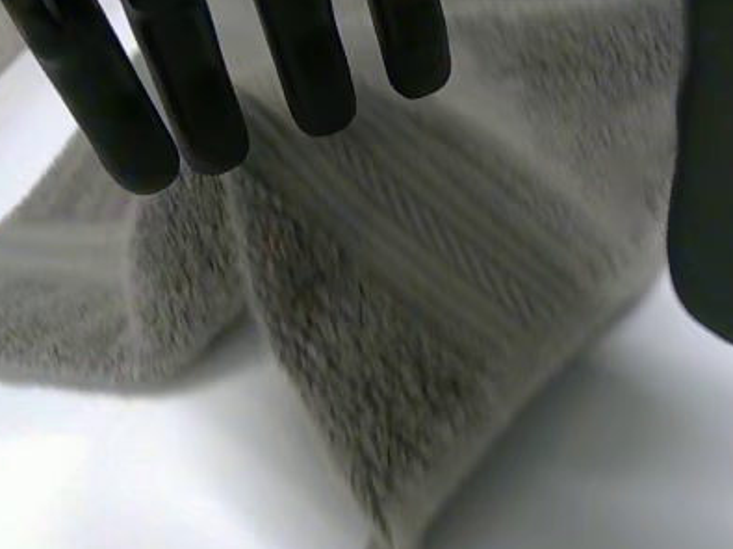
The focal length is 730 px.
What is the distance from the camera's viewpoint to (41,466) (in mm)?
262

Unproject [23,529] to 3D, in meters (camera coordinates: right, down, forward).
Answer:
(-0.115, 0.085, 0.248)

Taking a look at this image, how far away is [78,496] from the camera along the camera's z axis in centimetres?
24.3

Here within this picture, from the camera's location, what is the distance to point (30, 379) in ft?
0.975

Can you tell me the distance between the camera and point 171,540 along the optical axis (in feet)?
0.703

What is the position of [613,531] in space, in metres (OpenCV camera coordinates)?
(0.055, 0.058, 0.165)

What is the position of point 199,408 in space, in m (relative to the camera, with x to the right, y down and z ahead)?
(-0.054, 0.043, 0.239)

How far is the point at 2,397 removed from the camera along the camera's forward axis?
302 millimetres

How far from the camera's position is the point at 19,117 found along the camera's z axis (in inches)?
21.76

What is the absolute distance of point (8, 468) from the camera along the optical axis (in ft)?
0.893

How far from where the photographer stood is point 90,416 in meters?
0.264

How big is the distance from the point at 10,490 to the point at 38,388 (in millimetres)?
42

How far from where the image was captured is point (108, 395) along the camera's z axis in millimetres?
265
